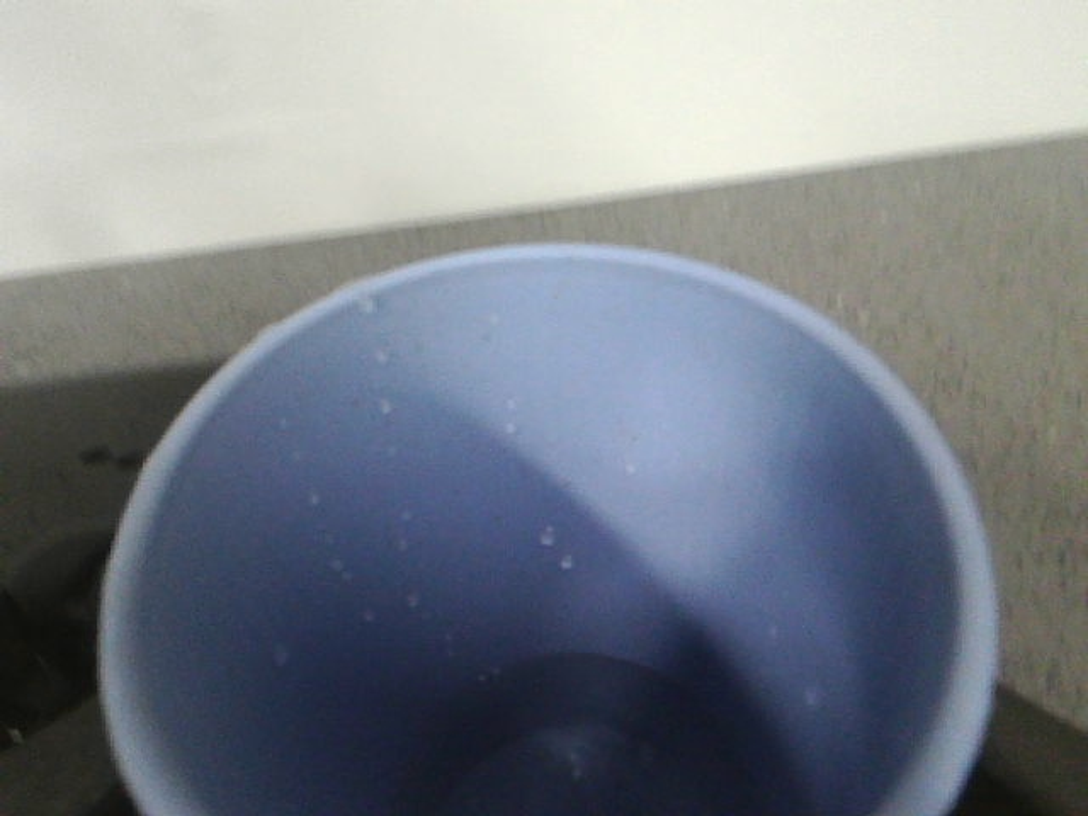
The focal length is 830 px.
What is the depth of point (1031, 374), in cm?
25.9
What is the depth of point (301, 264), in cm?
38.3
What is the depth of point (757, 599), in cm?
9.8
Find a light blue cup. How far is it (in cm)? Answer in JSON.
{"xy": [731, 442], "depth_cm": 9.4}
